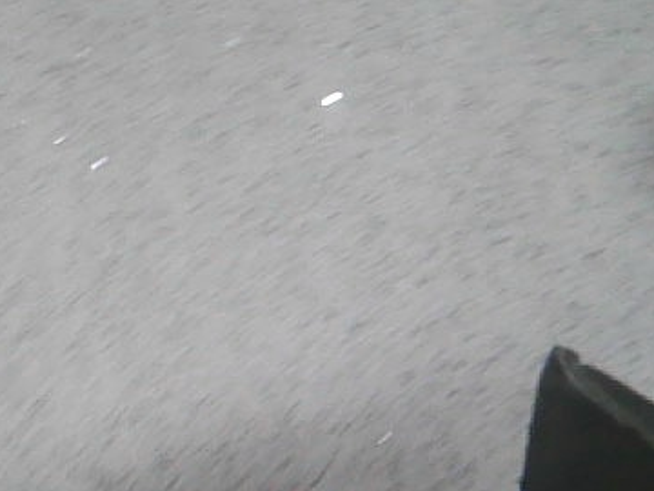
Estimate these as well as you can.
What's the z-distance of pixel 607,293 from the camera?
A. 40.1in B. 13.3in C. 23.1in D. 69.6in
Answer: B
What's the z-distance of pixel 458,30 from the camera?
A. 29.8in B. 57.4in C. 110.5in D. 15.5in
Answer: D
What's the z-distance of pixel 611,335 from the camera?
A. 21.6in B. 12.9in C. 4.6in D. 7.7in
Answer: B
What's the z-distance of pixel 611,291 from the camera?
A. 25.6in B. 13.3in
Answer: B
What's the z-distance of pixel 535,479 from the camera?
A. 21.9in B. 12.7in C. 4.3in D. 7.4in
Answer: C
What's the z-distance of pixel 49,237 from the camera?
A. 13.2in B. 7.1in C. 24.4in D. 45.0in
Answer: A
